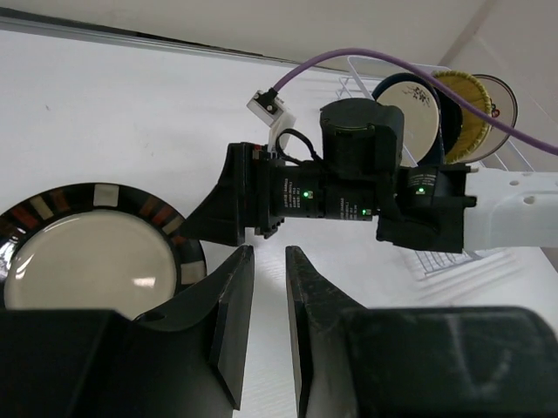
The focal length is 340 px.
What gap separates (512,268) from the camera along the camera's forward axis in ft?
2.11

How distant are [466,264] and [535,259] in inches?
8.41

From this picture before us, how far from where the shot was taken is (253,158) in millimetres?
323

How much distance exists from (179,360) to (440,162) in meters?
0.59

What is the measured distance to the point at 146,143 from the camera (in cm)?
48.1

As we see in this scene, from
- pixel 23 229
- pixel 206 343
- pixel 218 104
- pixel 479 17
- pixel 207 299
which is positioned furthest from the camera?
pixel 479 17

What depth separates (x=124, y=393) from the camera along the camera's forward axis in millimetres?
38

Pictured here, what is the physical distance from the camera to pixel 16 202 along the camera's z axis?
37.2 centimetres

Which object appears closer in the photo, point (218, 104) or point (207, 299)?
point (207, 299)

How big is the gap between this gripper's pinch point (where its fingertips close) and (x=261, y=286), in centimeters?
29.1

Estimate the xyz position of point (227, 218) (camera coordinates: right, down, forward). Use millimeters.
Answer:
(-53, 4, 330)

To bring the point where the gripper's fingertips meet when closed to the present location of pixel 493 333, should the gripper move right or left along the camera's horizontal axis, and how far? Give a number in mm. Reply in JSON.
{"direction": "right", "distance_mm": 26}

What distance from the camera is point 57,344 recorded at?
0.03 meters

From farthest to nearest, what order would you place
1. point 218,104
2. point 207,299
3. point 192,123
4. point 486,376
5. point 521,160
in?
point 521,160, point 218,104, point 192,123, point 207,299, point 486,376

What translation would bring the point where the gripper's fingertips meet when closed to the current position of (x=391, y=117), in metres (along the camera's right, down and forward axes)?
(0.097, -0.096, 0.131)

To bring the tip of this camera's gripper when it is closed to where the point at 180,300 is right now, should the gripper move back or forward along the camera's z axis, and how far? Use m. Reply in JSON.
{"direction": "back", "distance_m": 0.063}

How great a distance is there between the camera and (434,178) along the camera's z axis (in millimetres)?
312

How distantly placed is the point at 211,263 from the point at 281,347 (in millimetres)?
131

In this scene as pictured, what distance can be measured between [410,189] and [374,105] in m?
0.08

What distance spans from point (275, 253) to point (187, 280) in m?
0.13

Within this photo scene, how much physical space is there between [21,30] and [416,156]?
0.65 meters

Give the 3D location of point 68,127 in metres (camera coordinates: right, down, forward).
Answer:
(-0.282, -0.114, 0.447)

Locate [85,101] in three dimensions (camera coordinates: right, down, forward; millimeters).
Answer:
(-279, -160, 479)

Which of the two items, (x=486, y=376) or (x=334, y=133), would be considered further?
(x=334, y=133)

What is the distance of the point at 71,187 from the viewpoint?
1.244 feet

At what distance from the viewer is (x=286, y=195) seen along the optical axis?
0.34 m

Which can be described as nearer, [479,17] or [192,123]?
[192,123]
